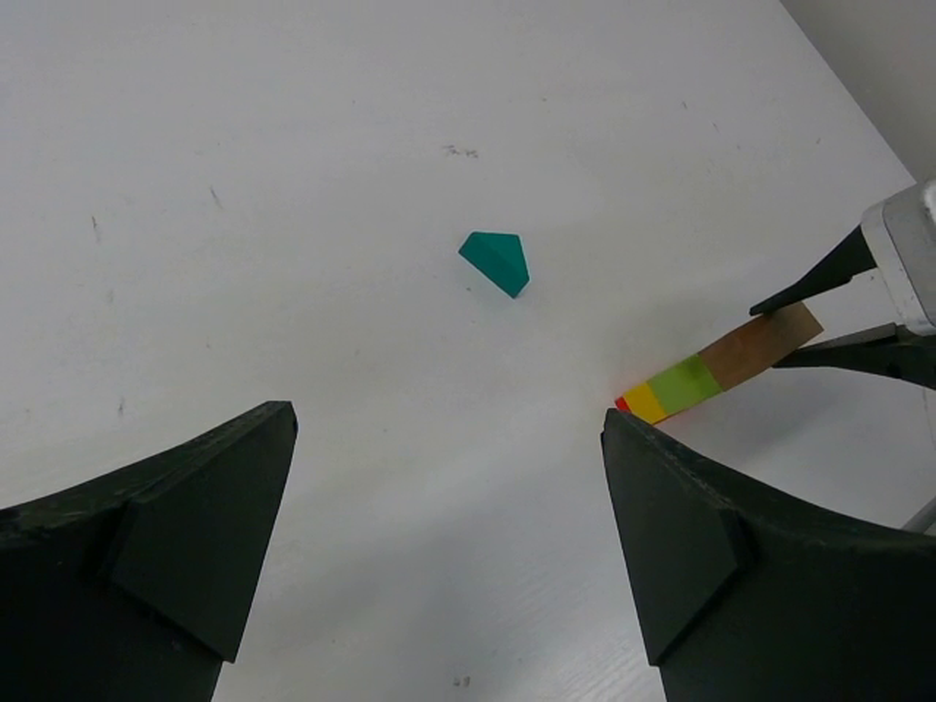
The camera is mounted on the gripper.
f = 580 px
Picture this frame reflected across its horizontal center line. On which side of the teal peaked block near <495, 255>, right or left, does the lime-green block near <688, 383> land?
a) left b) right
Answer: b
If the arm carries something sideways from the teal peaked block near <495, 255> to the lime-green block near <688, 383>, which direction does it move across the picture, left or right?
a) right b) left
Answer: a
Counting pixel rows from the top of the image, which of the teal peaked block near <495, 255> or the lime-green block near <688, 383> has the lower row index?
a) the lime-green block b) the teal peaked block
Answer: b
